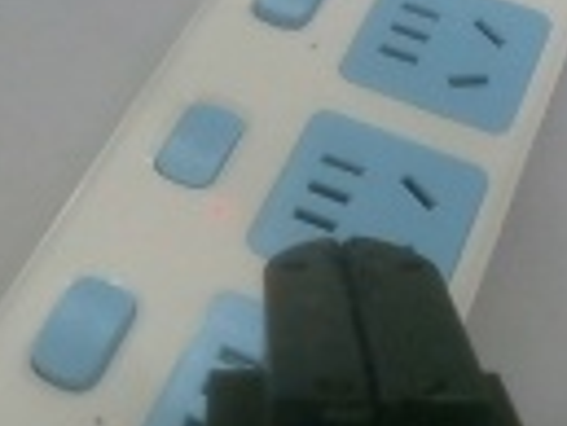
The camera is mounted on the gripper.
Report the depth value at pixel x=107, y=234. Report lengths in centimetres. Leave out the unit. 16.3
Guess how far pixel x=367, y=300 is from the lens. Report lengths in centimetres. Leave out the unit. 10.3
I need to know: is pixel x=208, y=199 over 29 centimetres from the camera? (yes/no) No.
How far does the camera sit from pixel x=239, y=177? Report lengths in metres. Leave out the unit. 0.170
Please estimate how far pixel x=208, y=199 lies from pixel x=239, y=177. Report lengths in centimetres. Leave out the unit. 0.7
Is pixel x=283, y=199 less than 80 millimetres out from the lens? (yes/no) No.
